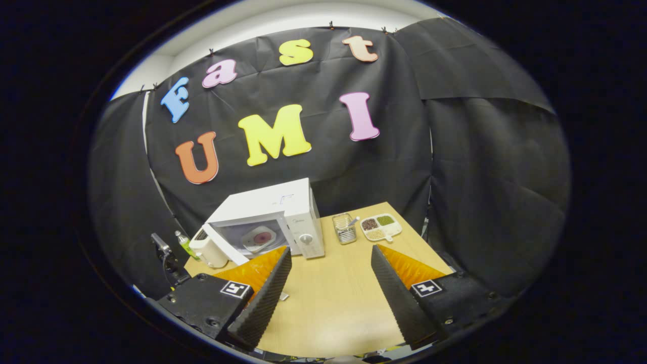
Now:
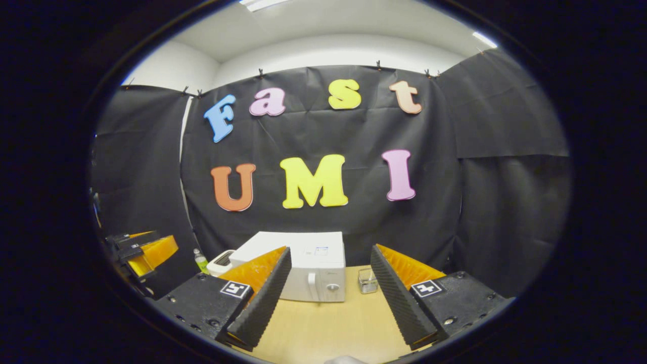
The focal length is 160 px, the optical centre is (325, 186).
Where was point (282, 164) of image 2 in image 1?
[240, 123]
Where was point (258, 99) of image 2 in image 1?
[209, 73]
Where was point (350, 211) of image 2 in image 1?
[315, 156]
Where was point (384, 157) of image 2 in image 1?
[342, 100]
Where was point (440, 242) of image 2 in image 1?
[416, 185]
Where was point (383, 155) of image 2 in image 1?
[340, 99]
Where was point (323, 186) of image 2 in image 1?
[283, 136]
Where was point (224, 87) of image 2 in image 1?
[177, 73]
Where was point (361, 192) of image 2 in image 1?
[323, 136]
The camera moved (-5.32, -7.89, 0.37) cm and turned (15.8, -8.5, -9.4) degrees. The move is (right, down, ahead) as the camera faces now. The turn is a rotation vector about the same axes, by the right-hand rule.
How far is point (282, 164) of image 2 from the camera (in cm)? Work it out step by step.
Same point in image 1: (240, 123)
Lens distortion: too large to triangulate
Depth by eye ≈ 82.0 cm
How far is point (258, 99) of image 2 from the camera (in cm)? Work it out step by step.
Same point in image 1: (209, 73)
Lens distortion: too large to triangulate
Depth by eye ≈ 76.9 cm
